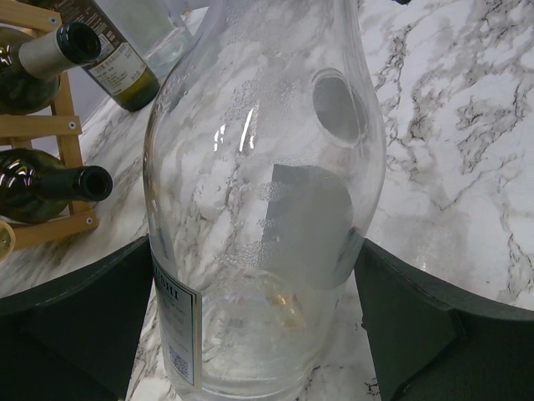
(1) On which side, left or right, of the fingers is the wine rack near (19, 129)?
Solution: left
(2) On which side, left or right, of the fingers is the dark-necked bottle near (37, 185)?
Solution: left
